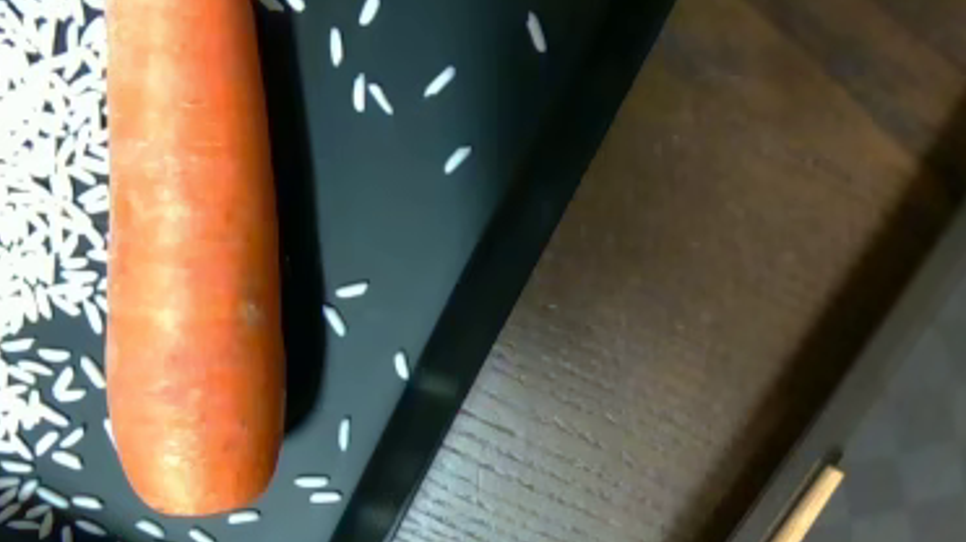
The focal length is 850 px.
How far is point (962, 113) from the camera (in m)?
0.163
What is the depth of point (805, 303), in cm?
17.2
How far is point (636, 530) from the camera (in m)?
0.183
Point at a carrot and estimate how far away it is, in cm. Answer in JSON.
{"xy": [193, 347], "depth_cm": 14.2}
